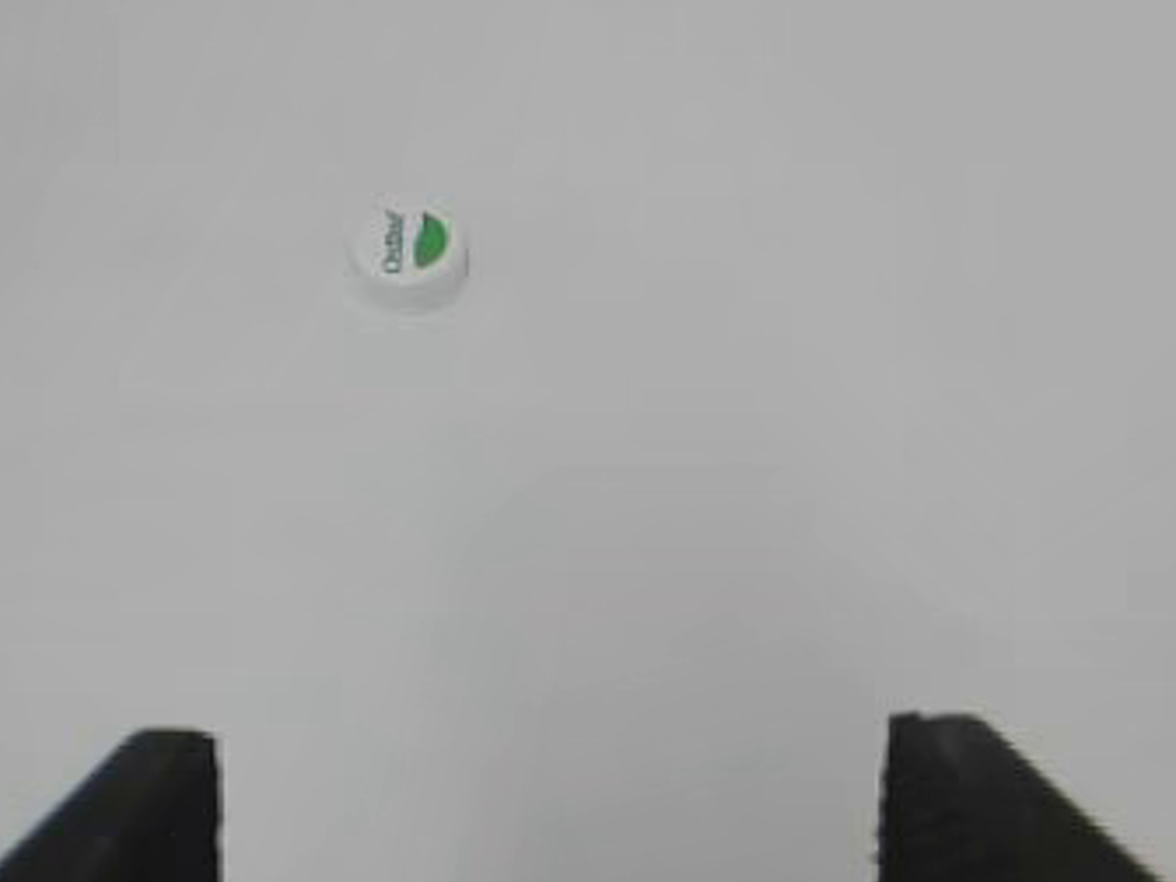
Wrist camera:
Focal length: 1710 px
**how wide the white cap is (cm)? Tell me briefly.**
roughly 3.2cm

